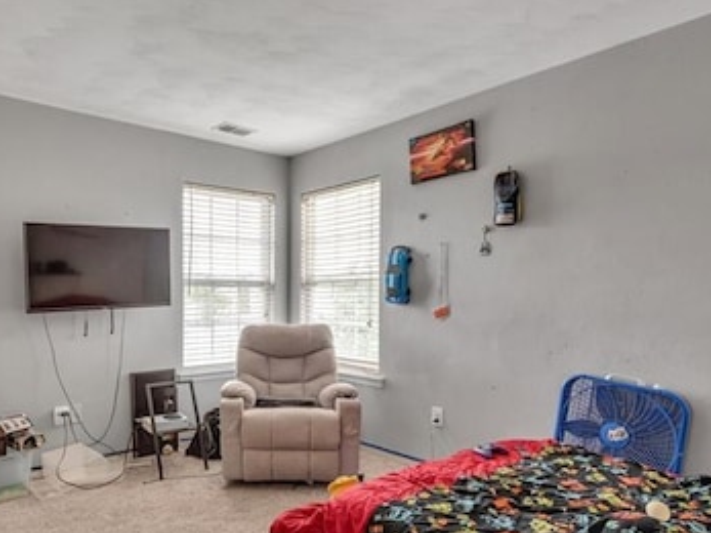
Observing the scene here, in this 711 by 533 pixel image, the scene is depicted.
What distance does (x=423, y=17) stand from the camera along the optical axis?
2674 millimetres

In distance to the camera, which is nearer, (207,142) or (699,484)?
(699,484)

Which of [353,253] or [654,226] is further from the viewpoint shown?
[353,253]

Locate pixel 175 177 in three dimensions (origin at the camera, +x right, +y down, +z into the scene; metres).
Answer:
(-1.47, -0.71, 4.20)

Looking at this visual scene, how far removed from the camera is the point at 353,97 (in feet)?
12.0

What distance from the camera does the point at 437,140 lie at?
3.89 metres

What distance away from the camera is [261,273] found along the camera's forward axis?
16.0 ft

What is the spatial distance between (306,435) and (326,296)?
1656 millimetres

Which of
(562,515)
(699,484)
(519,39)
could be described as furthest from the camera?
(519,39)

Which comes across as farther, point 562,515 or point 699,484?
point 699,484

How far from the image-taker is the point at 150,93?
3.36m

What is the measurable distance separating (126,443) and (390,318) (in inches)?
87.4

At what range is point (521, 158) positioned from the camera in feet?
11.5

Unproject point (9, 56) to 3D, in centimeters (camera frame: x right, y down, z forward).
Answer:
(-189, -114, 273)

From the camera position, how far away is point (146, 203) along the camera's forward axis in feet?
13.2

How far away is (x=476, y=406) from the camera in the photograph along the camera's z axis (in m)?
3.66

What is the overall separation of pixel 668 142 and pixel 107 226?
11.1ft

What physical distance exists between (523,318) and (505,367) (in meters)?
0.33

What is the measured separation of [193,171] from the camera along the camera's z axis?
170 inches

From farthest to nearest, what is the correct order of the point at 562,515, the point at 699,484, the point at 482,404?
1. the point at 482,404
2. the point at 699,484
3. the point at 562,515

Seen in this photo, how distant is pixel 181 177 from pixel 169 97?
0.91 metres

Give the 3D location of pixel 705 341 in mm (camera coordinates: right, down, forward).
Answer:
(1609, 364, 2852)

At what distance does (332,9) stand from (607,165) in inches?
66.4
